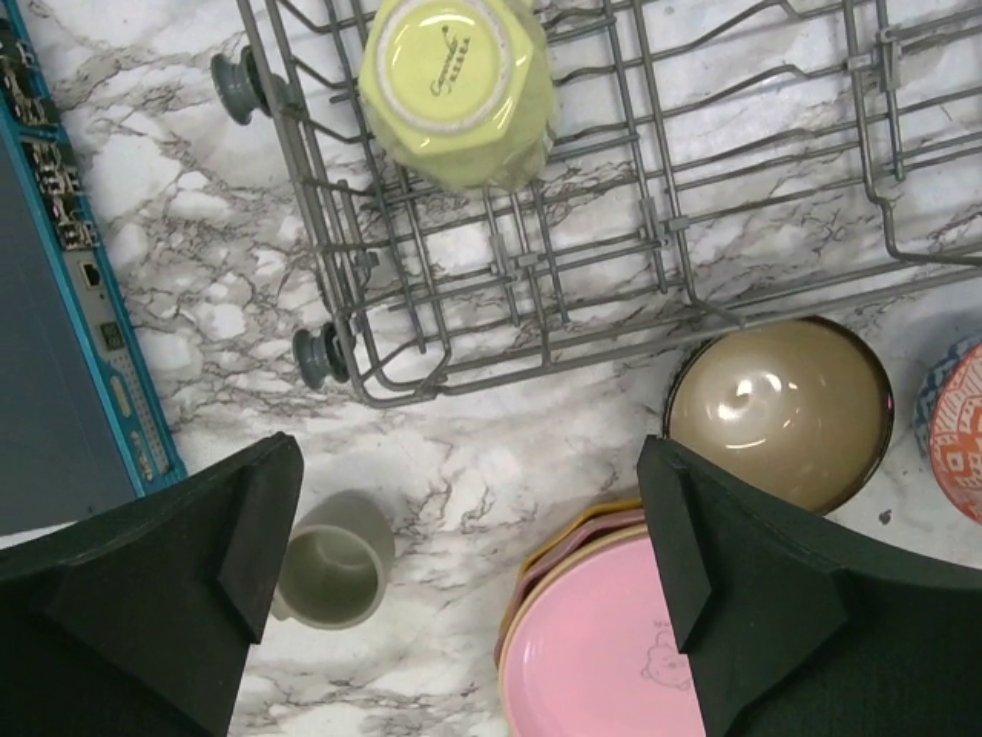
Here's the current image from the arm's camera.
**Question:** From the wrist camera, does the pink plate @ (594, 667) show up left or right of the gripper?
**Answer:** Right.

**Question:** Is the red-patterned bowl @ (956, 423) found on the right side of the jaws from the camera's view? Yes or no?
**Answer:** Yes.

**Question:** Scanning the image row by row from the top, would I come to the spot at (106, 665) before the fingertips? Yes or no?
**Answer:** No.

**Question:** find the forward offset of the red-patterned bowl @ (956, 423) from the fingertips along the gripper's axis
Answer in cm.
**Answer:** 8.9 centimetres.

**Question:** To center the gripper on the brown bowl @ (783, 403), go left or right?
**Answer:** Right.

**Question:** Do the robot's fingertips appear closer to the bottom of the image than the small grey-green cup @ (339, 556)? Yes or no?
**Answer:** No.

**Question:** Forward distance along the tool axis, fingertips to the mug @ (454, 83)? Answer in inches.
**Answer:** 5.2 inches.

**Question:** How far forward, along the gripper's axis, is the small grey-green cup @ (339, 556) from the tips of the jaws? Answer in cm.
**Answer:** 7.7 centimetres.

